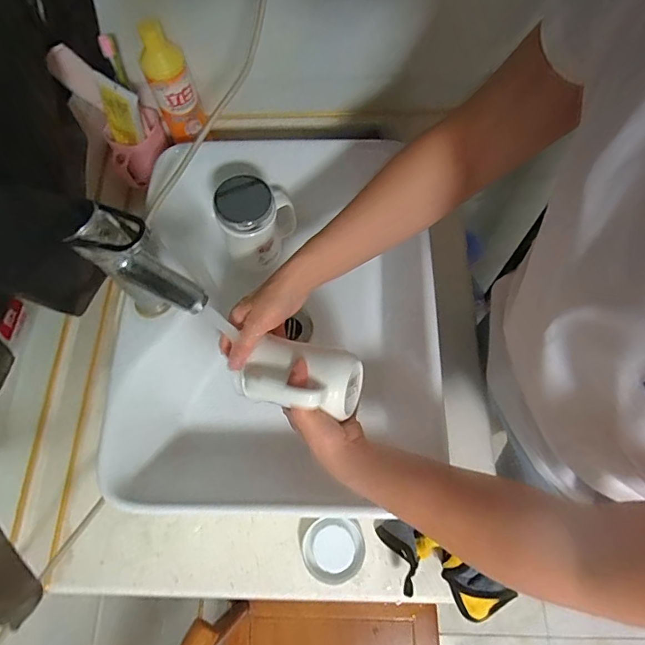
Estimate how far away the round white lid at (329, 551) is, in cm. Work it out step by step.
Edge pixels: (333, 517), (333, 584)
Real size ≈ 8.2 cm
Size in pixels = 584 - 517 = 67 px
Focal length ≈ 440 px
Distance = focal length × real size / size in pixels = 440 × 8.2 / 67 = 53.9 cm
